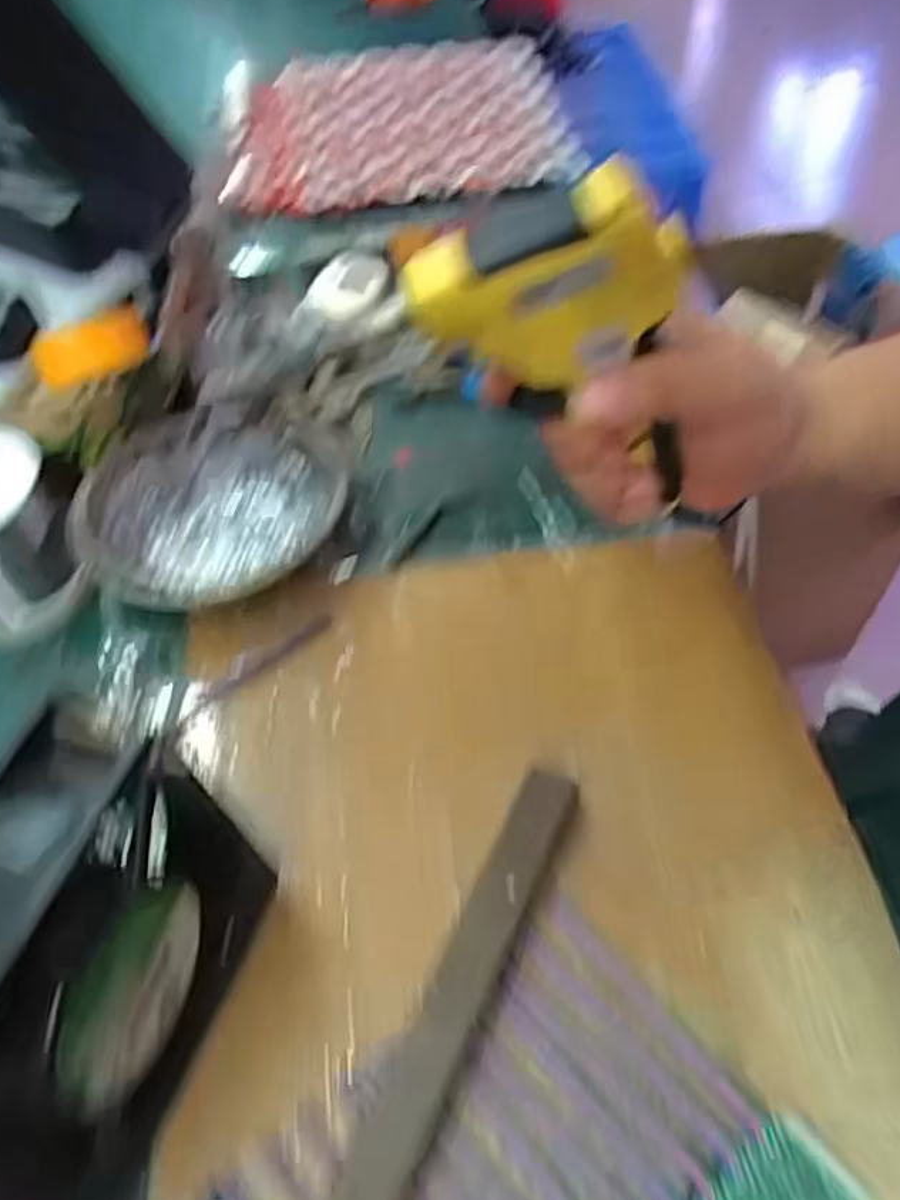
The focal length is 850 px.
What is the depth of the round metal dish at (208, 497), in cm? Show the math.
Edge pixels: (69, 511), (344, 509)
True size ≈ 13.5 cm
Size in pixels = √((344 − 69)² + (511 − 509)²) = 275 px
Depth = focal length × true size ÷ size in pixels = 850 × 13.5 ÷ 275 = 41.7 cm
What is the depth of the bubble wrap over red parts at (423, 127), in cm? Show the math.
Edge pixels: (227, 175), (576, 134)
True size ≈ 28.4 cm
Size in pixels = √((576 − 227)² + (175 − 134)²) = 351 px
Depth = focal length × true size ÷ size in pixels = 850 × 28.4 ÷ 351 = 68.8 cm
